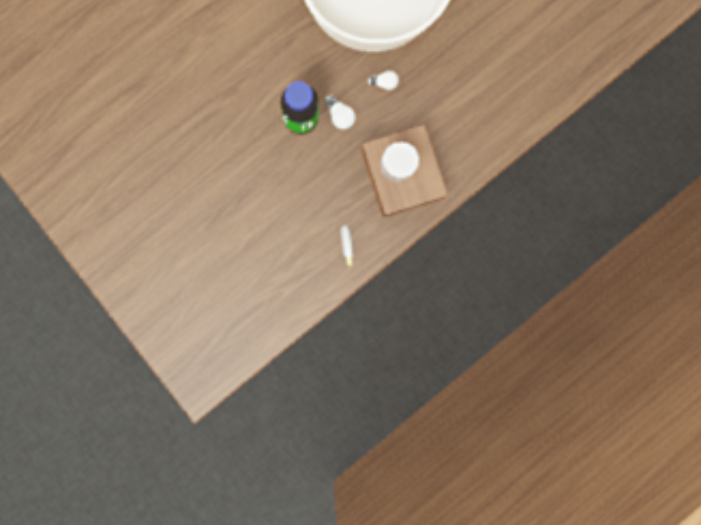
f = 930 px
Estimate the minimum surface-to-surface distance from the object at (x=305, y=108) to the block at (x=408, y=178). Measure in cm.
6.3 centimeters

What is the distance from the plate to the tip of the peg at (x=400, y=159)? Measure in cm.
5.3 centimeters

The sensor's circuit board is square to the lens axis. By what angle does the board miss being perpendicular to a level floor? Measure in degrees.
88 deg

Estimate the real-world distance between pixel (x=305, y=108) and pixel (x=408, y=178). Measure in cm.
16.2 centimeters

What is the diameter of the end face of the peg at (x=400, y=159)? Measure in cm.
3.9 centimeters

